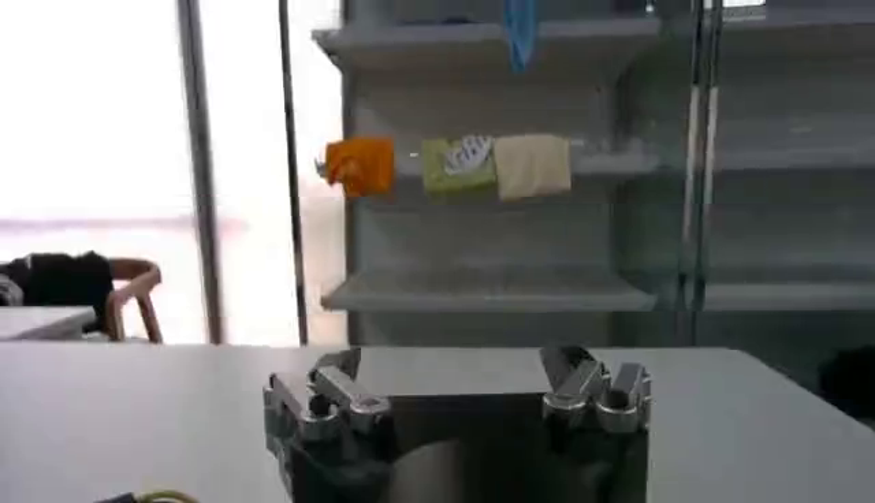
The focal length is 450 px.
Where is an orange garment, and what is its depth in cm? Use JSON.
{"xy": [360, 157], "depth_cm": 117.8}
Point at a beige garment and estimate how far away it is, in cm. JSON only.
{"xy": [533, 164], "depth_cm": 115.7}
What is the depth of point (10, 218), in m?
2.01
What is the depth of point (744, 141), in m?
1.44
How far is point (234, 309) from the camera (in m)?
1.95
